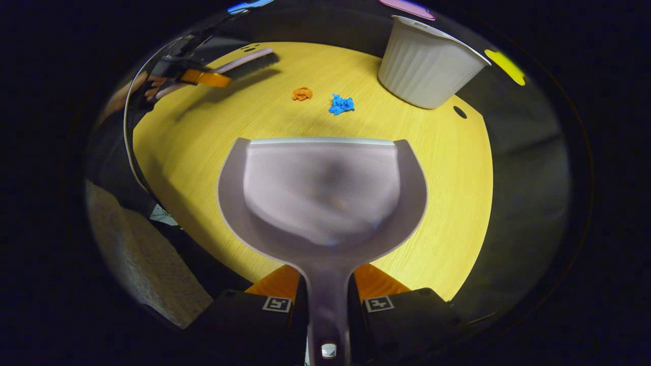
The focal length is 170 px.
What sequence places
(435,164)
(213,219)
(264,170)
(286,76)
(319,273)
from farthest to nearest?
(286,76)
(435,164)
(213,219)
(264,170)
(319,273)

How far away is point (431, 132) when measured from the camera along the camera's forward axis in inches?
10.24

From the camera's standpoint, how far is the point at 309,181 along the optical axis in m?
0.164

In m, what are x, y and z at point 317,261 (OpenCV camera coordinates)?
(-0.008, 0.069, 0.120)

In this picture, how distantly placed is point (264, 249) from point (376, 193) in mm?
122

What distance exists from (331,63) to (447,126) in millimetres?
338

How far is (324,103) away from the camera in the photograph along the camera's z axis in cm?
25.9

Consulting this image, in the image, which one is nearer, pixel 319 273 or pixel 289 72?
pixel 319 273

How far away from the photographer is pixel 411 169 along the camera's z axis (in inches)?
5.78

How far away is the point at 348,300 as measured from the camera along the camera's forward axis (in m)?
0.075

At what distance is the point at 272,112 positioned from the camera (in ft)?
0.816

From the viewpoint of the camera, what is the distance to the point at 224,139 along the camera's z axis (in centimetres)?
22.9

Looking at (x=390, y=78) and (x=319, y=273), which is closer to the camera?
(x=319, y=273)

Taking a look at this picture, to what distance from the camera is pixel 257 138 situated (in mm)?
233

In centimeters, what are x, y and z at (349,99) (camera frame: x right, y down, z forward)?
(3.9, -16.9, 23.9)

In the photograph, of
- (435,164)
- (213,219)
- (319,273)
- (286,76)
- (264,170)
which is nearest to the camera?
(319,273)

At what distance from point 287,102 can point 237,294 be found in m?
0.314

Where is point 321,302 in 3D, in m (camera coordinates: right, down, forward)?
(-0.003, 0.085, 0.080)

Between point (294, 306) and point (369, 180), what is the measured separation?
143mm

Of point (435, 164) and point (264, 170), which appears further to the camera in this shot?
point (435, 164)

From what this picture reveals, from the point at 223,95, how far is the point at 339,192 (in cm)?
36.8

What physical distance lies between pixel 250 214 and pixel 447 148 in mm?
357

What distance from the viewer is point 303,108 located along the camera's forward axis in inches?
10.00
